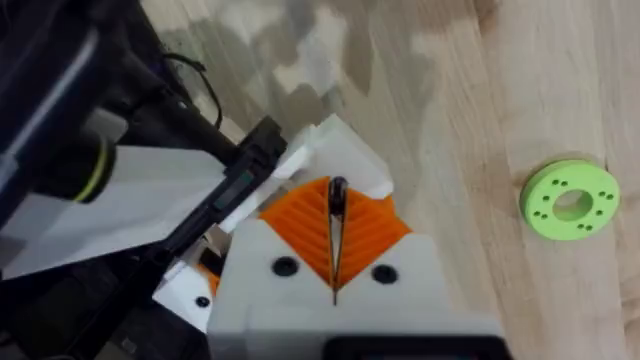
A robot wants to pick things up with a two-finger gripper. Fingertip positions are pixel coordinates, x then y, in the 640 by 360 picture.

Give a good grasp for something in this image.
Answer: [[522, 230], [565, 196]]

